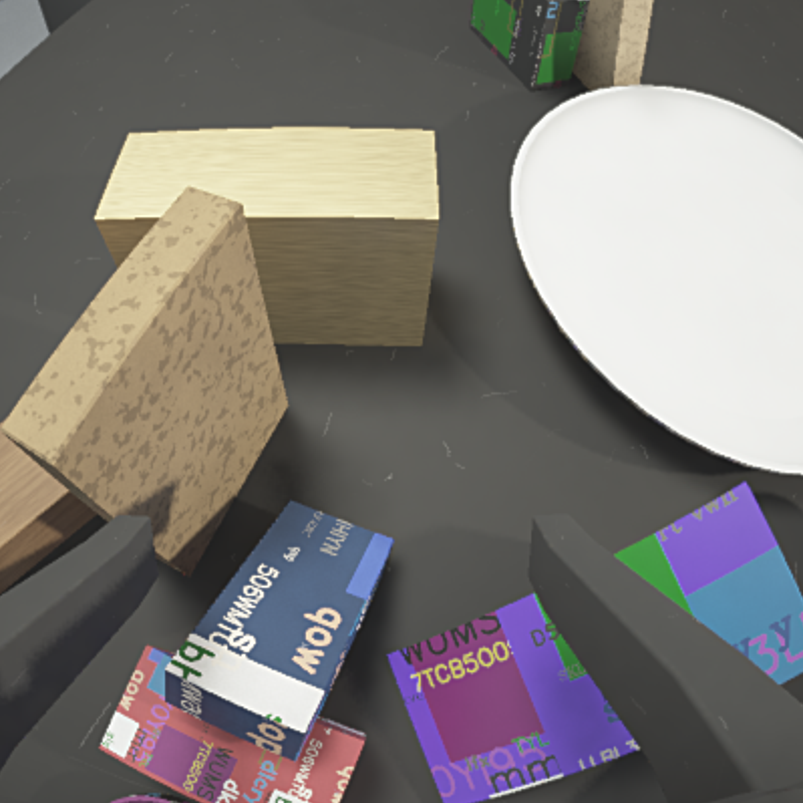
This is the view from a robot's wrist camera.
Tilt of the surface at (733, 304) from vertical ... 90 degrees
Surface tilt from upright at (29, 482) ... 90 degrees
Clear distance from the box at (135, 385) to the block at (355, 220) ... 2.4 cm
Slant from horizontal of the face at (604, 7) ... 80 degrees
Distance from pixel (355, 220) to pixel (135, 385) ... 10.1 cm
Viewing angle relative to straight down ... 27 degrees
